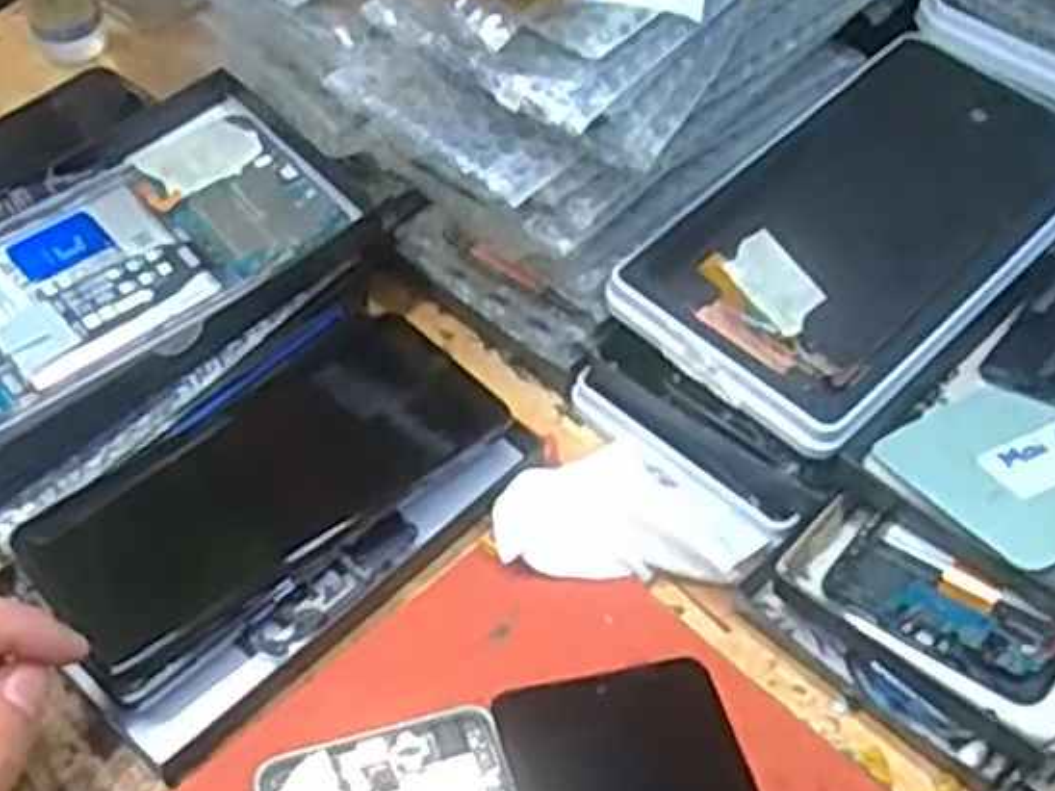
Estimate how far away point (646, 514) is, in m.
0.431
